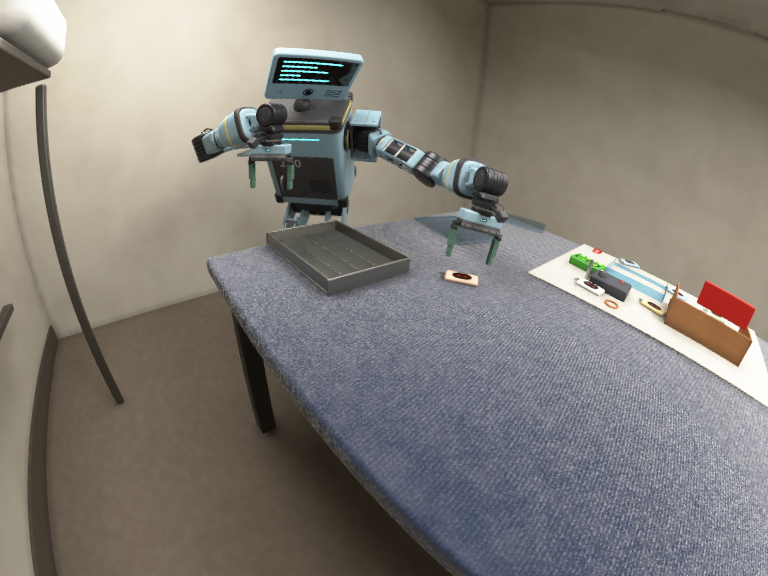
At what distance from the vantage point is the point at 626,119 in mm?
1975

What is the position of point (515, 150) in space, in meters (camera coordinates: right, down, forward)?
(1.261, -1.319, 2.877)

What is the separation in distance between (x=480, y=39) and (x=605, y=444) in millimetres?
3565

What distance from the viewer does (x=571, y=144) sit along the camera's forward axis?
2.43m

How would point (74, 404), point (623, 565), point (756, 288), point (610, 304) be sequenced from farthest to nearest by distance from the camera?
point (756, 288) > point (74, 404) > point (610, 304) > point (623, 565)

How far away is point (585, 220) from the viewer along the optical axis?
253.9 centimetres

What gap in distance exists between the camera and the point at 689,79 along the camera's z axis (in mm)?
1425

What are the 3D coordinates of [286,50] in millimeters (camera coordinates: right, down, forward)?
(-305, -743, 840)

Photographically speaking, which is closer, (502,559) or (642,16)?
(502,559)

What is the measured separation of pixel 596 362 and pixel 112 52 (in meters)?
2.40

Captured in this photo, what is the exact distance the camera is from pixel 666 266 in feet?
6.70

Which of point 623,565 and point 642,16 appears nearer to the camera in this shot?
point 623,565

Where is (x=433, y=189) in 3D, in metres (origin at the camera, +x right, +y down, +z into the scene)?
(0.476, -0.948, 3.122)

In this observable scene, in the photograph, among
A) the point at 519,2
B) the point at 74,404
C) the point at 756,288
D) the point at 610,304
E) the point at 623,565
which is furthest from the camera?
the point at 519,2

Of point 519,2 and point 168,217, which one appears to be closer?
point 168,217

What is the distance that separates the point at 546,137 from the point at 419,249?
7.791ft

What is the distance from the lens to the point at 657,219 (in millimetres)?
2021

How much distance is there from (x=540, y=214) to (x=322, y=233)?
8.143 feet

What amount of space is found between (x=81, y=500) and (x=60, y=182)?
1574mm

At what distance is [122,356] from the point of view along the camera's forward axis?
4.719ft

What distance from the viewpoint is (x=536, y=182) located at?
281.2cm

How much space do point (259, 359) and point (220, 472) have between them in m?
0.49

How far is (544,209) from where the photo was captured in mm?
2827
